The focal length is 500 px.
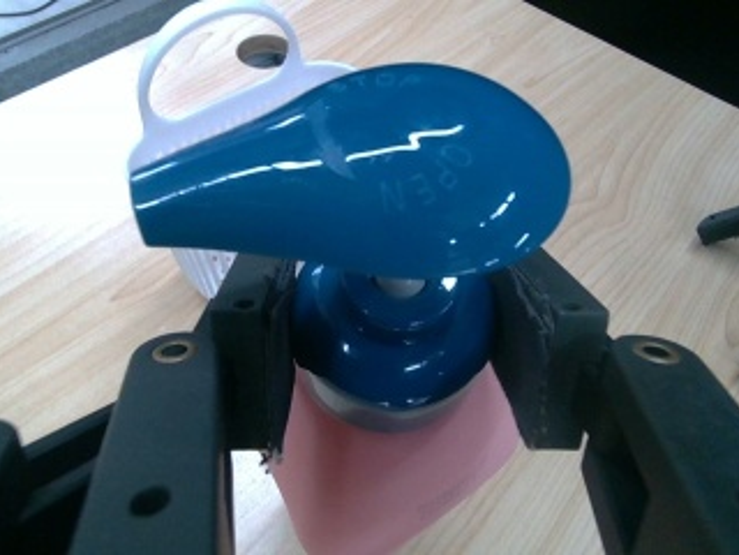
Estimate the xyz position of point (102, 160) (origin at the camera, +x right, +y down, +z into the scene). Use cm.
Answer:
(-19.2, -8.4, 35.3)

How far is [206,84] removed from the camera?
405 mm

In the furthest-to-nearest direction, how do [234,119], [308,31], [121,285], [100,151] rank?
[308,31] → [100,151] → [121,285] → [234,119]

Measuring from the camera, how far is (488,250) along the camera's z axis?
6.9 cm

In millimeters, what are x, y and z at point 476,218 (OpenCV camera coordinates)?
(14, -8, 68)

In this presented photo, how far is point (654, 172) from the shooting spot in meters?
0.39

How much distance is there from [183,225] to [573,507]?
254mm

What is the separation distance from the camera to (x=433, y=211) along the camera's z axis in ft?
0.22

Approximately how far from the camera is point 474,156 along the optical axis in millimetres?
68

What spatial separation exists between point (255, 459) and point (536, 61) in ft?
1.34

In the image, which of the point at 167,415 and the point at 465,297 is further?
the point at 465,297

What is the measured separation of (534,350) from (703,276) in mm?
317

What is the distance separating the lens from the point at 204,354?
7.5 cm

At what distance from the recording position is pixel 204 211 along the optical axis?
0.07m

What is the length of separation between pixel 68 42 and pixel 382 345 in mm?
1690

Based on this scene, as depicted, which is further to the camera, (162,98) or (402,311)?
(162,98)

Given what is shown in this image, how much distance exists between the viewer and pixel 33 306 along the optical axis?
0.29 meters
